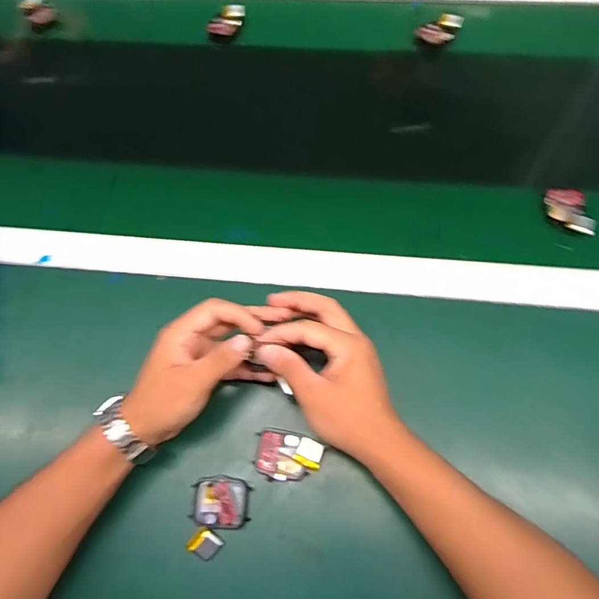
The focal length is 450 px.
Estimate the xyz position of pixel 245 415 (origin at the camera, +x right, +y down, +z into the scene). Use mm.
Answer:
(-49, 106, 417)

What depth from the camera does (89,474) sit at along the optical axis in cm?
33.9

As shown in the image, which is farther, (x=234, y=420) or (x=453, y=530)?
(x=234, y=420)

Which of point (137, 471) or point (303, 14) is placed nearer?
point (137, 471)

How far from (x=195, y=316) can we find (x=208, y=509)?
15.9 centimetres

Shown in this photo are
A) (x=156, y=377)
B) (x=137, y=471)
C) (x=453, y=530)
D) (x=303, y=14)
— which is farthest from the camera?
(x=303, y=14)

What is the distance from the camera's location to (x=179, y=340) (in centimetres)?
35.0

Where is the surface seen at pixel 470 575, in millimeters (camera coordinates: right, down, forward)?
(114, 184, 302)

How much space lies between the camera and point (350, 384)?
0.333 m

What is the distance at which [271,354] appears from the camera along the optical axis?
1.155 feet

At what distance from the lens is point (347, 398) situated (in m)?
0.333

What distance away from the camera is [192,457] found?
0.394 metres

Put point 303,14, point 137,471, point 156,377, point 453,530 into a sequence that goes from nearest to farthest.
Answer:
point 453,530 < point 156,377 < point 137,471 < point 303,14

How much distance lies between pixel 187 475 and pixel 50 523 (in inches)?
4.07

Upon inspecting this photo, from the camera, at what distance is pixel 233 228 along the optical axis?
0.618m

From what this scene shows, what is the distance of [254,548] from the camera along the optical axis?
1.187 feet

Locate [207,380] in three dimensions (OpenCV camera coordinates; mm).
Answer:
(-70, 62, 347)

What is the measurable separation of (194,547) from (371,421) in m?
0.170

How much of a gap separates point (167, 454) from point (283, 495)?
0.106 meters

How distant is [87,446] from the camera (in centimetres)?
34.2

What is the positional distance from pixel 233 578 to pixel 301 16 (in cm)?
65.6

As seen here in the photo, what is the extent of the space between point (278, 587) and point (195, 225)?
0.430 m

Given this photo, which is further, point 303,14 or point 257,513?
point 303,14
